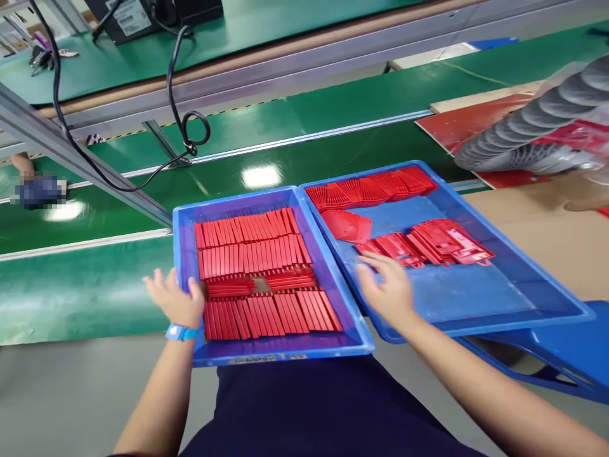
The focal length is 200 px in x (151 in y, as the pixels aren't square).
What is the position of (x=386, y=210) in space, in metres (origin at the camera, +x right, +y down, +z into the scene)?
(0.232, -0.075, 0.738)

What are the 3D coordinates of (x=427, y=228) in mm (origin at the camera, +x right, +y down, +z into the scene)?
(308, -1, 693)

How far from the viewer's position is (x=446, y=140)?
903mm

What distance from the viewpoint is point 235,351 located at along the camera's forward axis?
0.432 metres

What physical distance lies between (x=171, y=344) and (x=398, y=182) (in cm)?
77.2

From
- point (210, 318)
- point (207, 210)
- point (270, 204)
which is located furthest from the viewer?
point (270, 204)

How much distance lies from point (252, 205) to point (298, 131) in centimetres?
53.8

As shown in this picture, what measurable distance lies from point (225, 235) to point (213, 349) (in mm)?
372

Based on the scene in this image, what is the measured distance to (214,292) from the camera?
0.486m

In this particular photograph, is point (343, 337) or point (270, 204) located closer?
point (343, 337)

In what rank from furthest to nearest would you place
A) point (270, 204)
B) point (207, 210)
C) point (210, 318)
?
point (270, 204)
point (207, 210)
point (210, 318)

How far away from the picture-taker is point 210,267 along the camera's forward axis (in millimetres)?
510

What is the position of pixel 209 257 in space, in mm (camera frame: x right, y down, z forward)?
(-266, 113, 522)

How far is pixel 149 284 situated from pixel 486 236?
0.802 metres

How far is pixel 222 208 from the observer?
577mm

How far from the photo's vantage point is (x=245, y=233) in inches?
22.11

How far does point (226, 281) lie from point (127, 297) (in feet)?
1.264

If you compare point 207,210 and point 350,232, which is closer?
point 207,210

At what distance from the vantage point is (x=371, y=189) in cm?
68.7

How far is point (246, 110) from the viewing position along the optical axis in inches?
40.08

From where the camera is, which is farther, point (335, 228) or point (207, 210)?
point (335, 228)

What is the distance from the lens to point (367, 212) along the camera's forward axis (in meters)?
0.723

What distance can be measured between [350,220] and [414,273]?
236 millimetres
